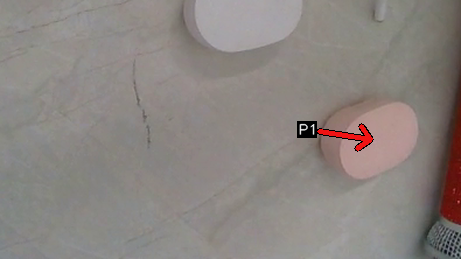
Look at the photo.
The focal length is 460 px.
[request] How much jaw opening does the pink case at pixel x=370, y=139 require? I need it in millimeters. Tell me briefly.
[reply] Maybe 43 mm.
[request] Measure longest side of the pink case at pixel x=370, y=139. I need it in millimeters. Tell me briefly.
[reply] close to 62 mm
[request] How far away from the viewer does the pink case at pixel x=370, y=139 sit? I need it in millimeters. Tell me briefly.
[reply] Close to 264 mm.
